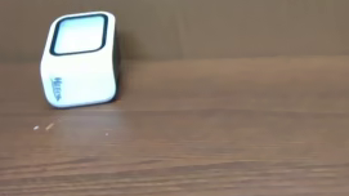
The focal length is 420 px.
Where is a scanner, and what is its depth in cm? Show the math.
Location: (83, 57)
Edge pixels: (41, 61), (116, 58)
Apparent size = √((116 − 41)² + (61 − 58)²) = 75 px
Physical size ≈ 9.4 cm
Distance from the camera = focal length × physical size / apparent size = 420 × 9.4 / 75 = 52.6 cm
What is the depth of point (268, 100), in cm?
51.7
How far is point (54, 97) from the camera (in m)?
0.523
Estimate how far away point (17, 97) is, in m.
0.573
